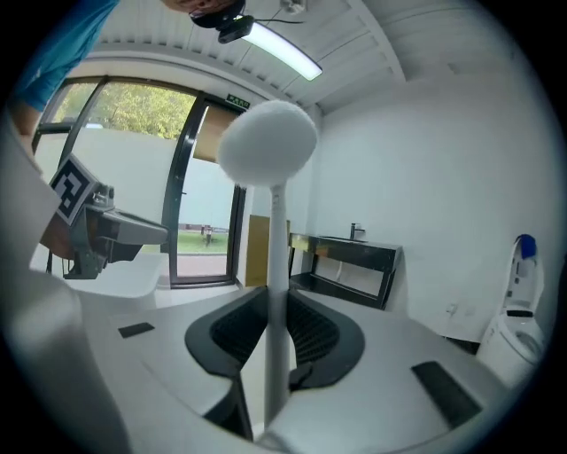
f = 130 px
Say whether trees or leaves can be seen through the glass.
Yes, green foliage is visible.
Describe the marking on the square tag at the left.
A black-and-white blocky marker pattern
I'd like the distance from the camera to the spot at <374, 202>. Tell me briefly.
Close to 122.7 centimeters.
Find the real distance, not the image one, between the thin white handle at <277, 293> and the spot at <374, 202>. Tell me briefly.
150.2 centimeters or so.
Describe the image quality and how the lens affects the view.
The wide fisheye view is slightly soft, with curved lines and dark corners.
